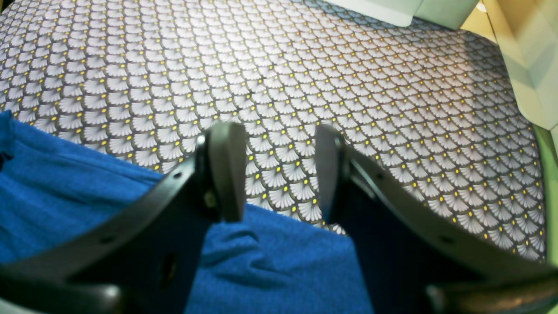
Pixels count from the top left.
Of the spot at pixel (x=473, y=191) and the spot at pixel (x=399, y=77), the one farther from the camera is the spot at pixel (x=399, y=77).
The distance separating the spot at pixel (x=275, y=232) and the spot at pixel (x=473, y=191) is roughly 27.6 cm.
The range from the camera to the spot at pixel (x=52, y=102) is 30.9 cm.
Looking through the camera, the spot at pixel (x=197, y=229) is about 8.8 cm away.
